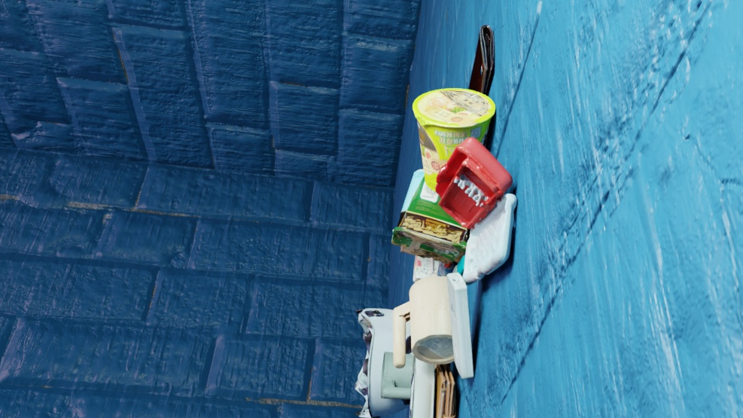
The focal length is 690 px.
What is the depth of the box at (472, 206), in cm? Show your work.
Endpoints: (459, 144), (499, 267)
Real span ≈ 15.7 cm
Apparent span = sqrt((499 - 459)^2 + (267 - 144)^2) = 129 px
Depth = focal length * real span / apparent span = 690 * 15.7 / 129 = 84.0 cm
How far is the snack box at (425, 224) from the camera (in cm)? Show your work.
Endpoints: (422, 169), (394, 245)
Real span ≈ 12.6 cm
Apparent span = sqrt((422 - 394)^2 + (245 - 169)^2) = 81 px
Depth = focal length * real span / apparent span = 690 * 12.6 / 81 = 107.3 cm
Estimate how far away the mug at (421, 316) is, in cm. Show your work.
Endpoints: (431, 276), (431, 364)
Real span ≈ 13.0 cm
Apparent span = 364 - 276 = 88 px
Depth = focal length * real span / apparent span = 690 * 13.0 / 88 = 101.9 cm
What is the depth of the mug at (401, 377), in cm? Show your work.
Endpoints: (390, 352), (390, 399)
Real span ≈ 8.3 cm
Apparent span = 399 - 352 = 47 px
Depth = focal length * real span / apparent span = 690 * 8.3 / 47 = 121.9 cm
